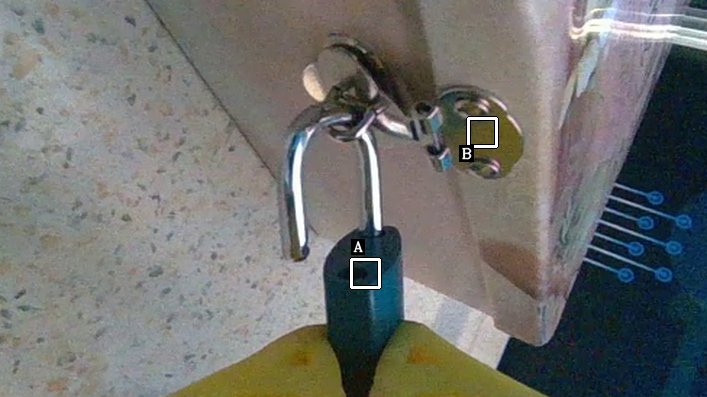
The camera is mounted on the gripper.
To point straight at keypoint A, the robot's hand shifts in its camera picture up.
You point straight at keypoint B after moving 1.8 cm right and 3.8 cm up.
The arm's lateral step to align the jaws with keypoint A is 0.1 cm right.
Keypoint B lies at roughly 8.2 cm from the camera.
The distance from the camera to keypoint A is 8.2 cm.
